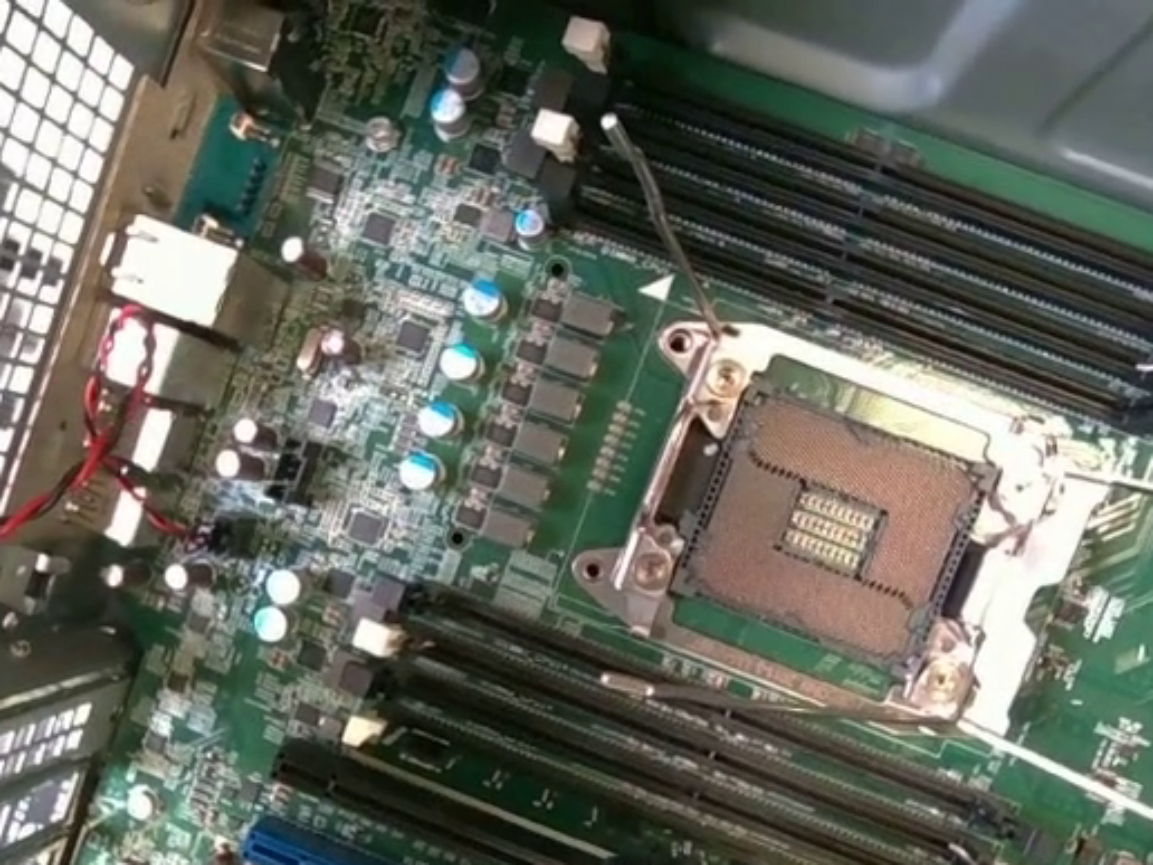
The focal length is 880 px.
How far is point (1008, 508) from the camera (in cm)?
19.5
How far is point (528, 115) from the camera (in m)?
0.204
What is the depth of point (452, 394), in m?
0.207
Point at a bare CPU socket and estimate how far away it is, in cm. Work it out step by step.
Pixel: (821, 526)
Endpoints: (710, 485), (952, 573)
Span in the image = √((952 - 710)² + (573 - 485)²) = 258 px
Actual span ≈ 5.8 cm
Depth = focal length × actual span / span in the image = 880 × 5.8 / 258 = 19.8 cm
